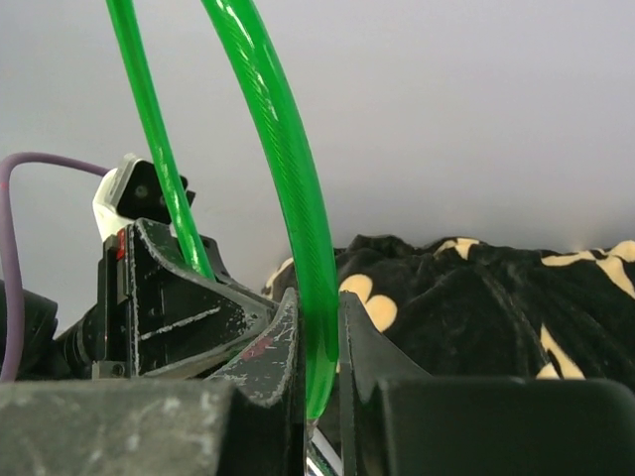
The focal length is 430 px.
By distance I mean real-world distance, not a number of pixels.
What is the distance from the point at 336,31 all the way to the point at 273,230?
10.69 inches

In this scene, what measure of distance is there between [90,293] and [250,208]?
0.290m

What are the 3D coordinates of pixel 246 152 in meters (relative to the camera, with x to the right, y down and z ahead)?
(-0.088, -0.107, 0.544)

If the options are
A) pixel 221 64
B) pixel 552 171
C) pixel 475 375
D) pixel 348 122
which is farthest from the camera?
pixel 552 171

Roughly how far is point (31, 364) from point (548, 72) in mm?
566

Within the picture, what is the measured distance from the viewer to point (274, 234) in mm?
613

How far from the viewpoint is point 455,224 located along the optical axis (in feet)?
1.988

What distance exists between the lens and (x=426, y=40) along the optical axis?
470mm

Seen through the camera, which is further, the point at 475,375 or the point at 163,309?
the point at 475,375

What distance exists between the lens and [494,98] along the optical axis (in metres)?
0.505

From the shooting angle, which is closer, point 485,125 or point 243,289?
point 243,289

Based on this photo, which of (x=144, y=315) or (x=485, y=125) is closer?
(x=144, y=315)

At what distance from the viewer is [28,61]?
486 mm

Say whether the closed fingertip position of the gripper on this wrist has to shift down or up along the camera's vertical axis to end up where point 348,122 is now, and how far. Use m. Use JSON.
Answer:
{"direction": "up", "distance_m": 0.162}

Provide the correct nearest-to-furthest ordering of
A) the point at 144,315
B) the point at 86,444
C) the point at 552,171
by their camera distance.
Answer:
the point at 86,444, the point at 144,315, the point at 552,171

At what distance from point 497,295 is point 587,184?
23.3cm

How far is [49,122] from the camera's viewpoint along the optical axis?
1.720 ft

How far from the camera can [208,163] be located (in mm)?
551

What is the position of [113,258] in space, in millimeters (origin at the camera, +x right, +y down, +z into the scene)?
(-122, 12, 263)

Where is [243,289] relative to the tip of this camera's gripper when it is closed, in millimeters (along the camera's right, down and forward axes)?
(-46, 7, 94)

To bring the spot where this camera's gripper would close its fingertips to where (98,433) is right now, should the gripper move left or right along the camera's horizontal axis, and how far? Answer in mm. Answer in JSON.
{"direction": "left", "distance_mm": 21}

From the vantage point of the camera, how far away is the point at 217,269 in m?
0.276

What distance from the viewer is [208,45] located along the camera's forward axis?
47.4 cm

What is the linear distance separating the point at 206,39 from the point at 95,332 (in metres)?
0.344

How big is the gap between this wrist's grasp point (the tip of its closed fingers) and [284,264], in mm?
454

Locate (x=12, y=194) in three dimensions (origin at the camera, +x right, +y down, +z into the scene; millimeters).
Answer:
(-391, -55, 570)

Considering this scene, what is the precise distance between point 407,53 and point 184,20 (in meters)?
0.243
